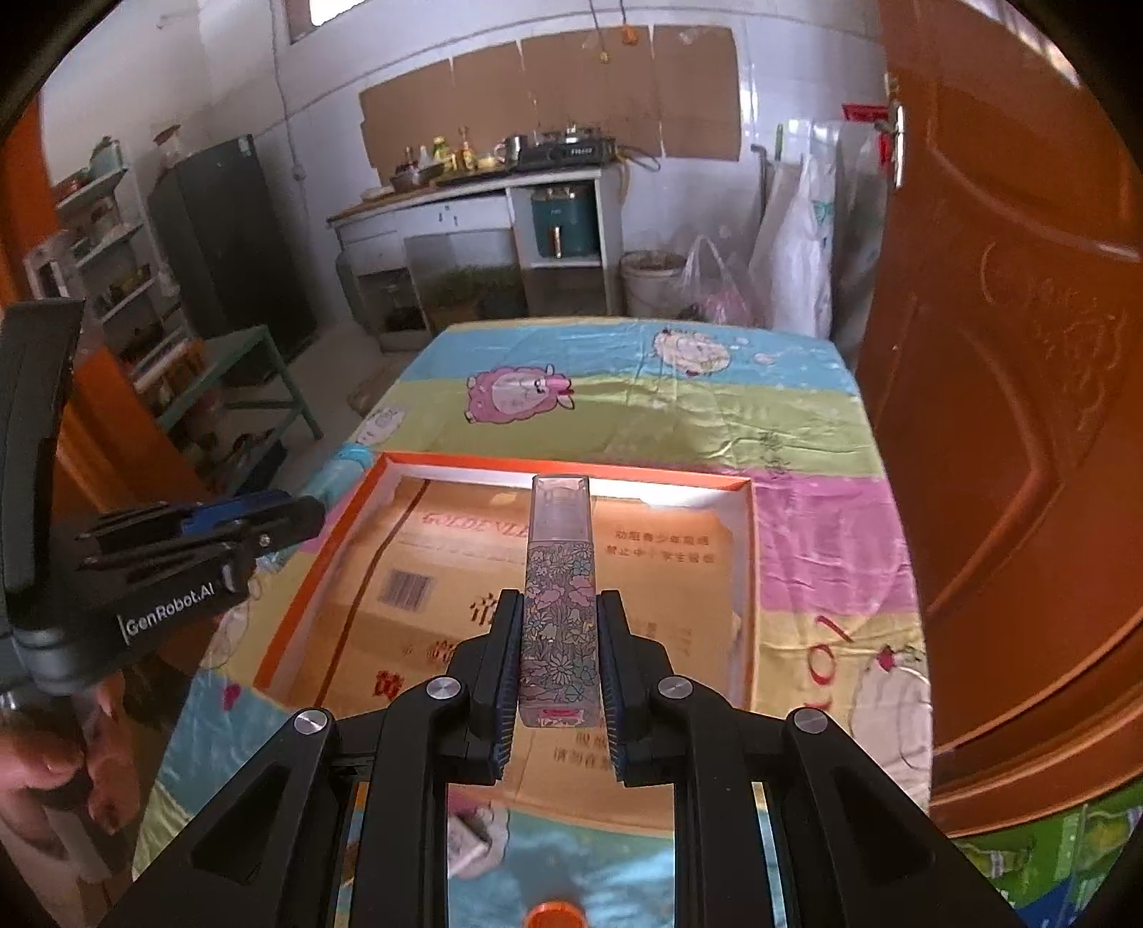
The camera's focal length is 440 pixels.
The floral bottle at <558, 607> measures 19 mm across.
